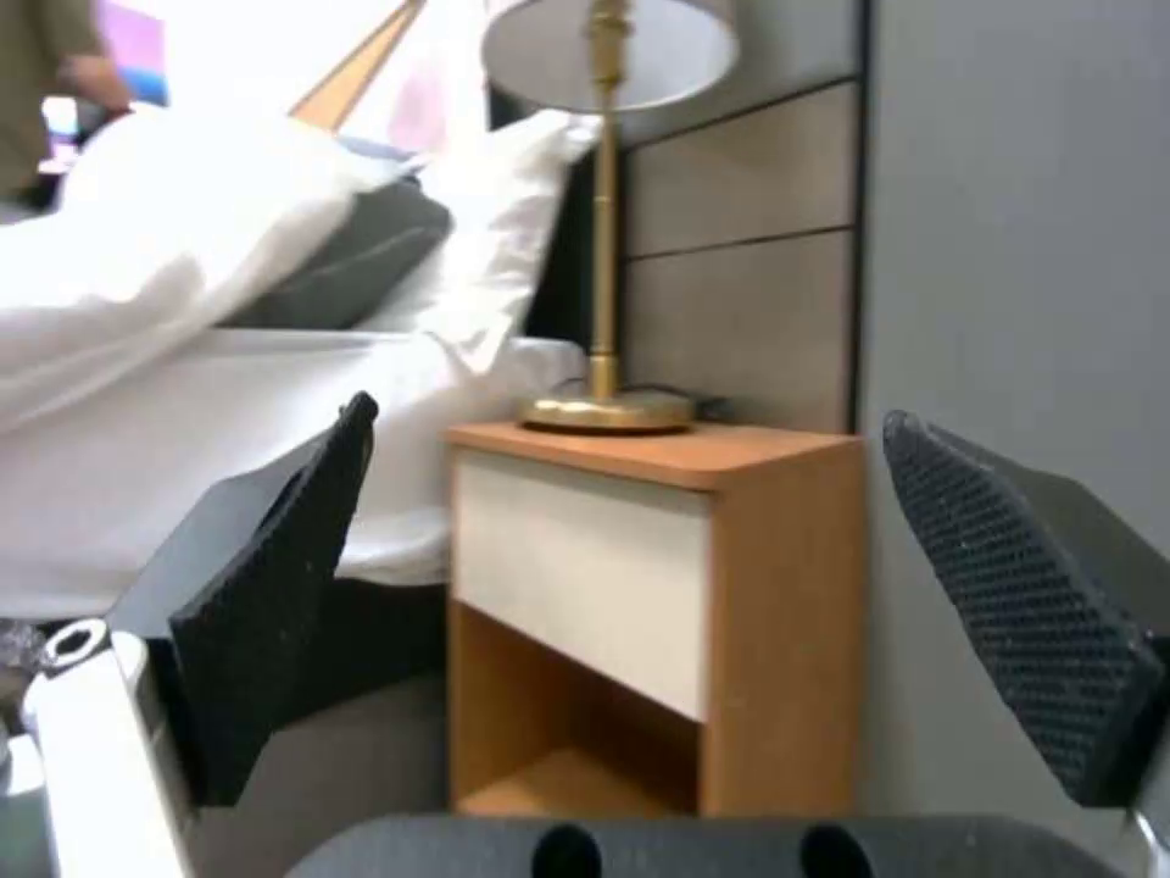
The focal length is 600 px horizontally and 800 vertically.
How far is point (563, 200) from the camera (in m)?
0.95
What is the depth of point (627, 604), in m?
0.51
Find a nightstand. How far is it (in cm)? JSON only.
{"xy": [659, 601], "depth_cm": 48.8}
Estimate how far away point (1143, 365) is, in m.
0.49
